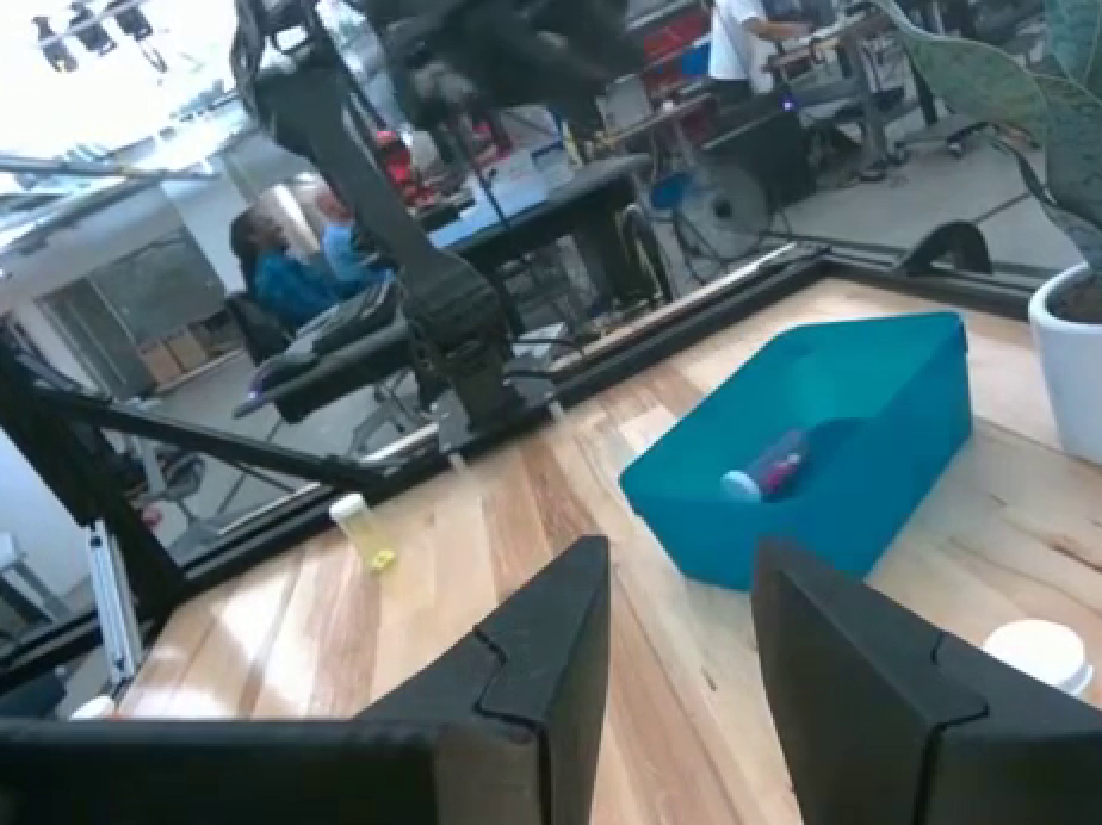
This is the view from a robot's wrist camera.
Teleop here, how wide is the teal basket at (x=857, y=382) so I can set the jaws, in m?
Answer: 0.190
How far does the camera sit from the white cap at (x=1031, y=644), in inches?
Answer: 8.9
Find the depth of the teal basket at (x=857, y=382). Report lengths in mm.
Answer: 486
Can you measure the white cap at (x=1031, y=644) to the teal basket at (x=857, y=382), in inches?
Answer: 11.0
